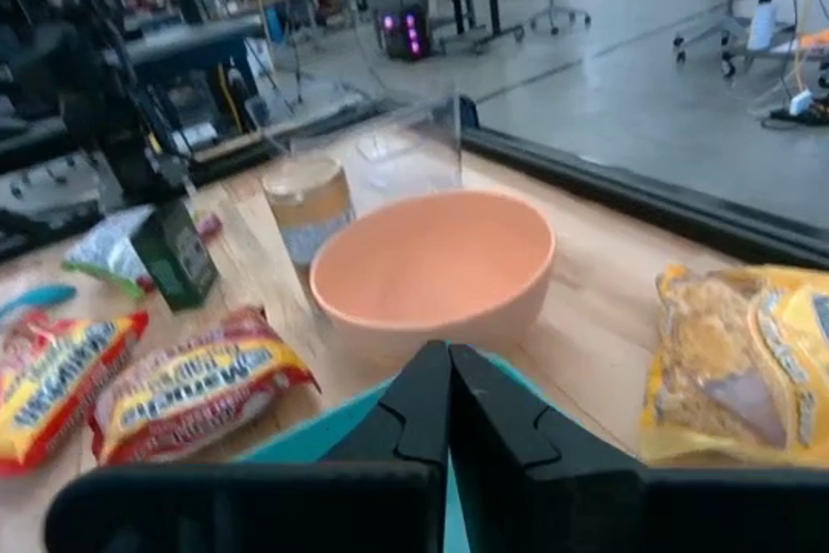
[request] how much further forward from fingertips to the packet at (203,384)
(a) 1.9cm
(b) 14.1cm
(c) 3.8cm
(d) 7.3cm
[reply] (b)
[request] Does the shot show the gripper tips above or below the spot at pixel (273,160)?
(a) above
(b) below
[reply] (b)
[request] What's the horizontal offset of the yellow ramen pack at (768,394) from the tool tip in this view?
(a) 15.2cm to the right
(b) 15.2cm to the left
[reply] (a)
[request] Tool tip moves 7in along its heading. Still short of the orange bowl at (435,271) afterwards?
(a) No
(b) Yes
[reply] (b)
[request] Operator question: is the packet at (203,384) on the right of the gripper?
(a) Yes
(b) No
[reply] (b)
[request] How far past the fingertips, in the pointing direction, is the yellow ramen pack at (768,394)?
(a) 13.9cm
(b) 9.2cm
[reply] (b)
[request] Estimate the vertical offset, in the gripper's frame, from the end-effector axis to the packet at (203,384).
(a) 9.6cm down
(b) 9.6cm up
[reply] (a)
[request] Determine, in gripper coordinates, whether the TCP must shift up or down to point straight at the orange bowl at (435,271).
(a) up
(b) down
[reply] (b)
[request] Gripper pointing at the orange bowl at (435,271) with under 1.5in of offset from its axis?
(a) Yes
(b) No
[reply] (b)
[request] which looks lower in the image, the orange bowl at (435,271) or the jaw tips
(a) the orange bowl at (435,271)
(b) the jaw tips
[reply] (b)
